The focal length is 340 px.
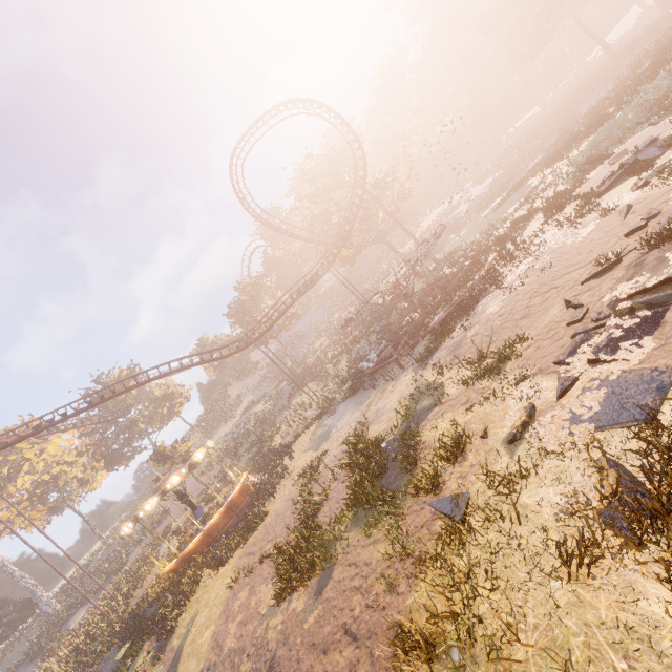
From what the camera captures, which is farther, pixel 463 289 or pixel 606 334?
pixel 463 289

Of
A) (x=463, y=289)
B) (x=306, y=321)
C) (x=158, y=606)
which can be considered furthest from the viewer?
(x=306, y=321)

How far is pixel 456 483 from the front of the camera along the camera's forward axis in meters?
7.91

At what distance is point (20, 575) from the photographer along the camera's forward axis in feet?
137

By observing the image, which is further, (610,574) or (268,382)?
(268,382)

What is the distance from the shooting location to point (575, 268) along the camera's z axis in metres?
12.2

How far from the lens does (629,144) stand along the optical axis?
1902 centimetres

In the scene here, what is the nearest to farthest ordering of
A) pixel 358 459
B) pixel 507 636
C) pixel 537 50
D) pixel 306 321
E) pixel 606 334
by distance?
pixel 507 636
pixel 606 334
pixel 358 459
pixel 537 50
pixel 306 321

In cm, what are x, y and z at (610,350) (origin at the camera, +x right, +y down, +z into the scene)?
(612, 32, 749)

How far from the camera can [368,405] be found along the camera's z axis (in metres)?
19.3

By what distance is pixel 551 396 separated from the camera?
794 centimetres

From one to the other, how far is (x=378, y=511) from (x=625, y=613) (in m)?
6.65

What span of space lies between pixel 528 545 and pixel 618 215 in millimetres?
13412

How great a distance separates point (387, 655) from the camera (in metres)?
5.77

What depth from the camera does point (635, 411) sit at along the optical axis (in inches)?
235

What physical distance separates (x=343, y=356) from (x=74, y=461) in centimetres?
4428

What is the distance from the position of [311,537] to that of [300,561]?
815 millimetres

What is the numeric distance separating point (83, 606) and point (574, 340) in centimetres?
5347

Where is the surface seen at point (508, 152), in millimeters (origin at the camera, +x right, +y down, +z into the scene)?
(27615, -29294, 53719)

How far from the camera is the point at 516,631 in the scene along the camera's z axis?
14.0 feet

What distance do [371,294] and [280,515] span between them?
42240 mm

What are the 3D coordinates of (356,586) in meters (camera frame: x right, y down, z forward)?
(0.48, 5.86, 7.86)

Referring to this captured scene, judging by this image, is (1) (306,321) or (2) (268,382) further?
(1) (306,321)
